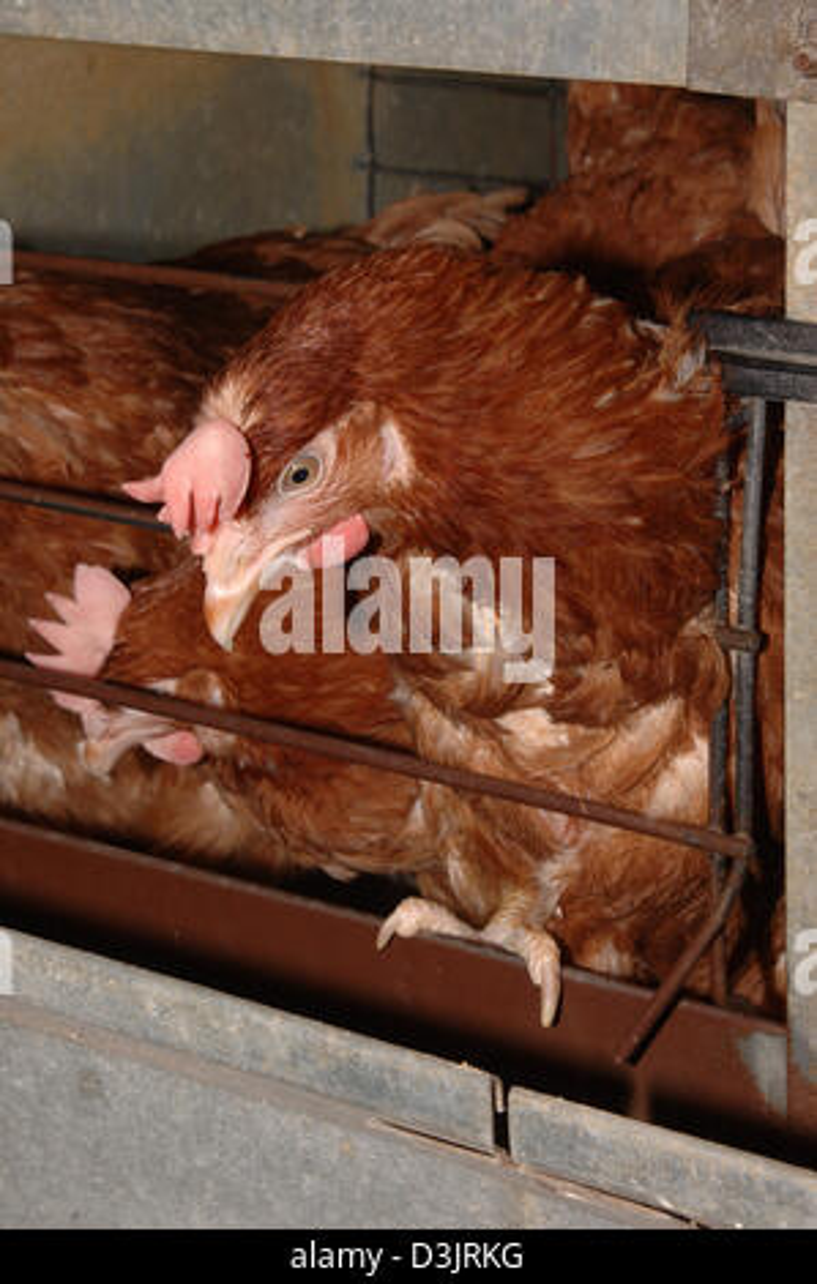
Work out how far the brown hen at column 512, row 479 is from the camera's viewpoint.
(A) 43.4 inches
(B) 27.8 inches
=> B
